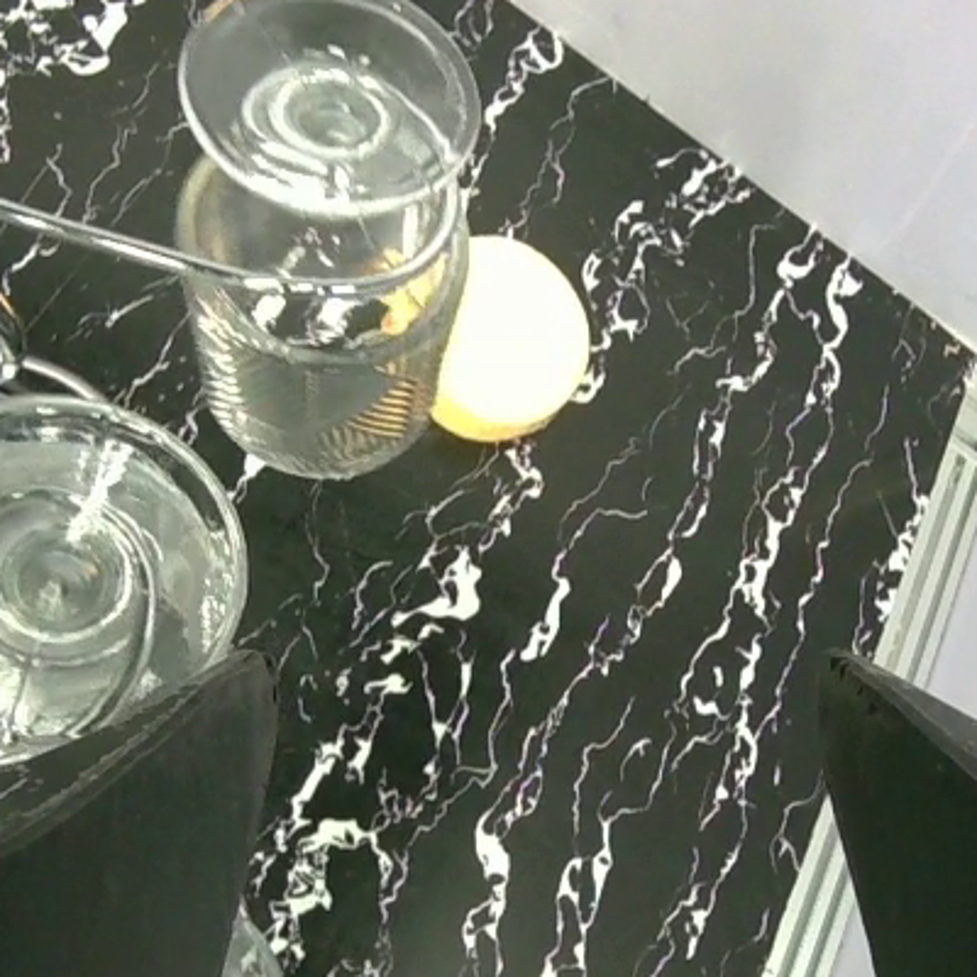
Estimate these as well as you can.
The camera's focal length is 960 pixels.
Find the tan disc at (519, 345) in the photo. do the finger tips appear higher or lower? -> lower
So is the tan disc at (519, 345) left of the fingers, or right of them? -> left
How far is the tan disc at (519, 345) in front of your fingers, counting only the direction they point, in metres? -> 0.341
